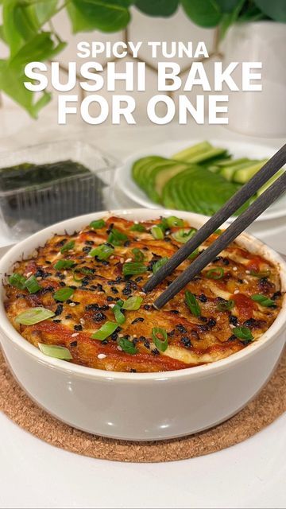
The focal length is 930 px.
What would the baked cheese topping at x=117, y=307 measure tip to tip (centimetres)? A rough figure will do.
14 centimeters
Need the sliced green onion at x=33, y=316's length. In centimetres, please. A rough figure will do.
2 centimeters
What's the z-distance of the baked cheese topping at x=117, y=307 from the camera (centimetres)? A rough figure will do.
45 centimeters
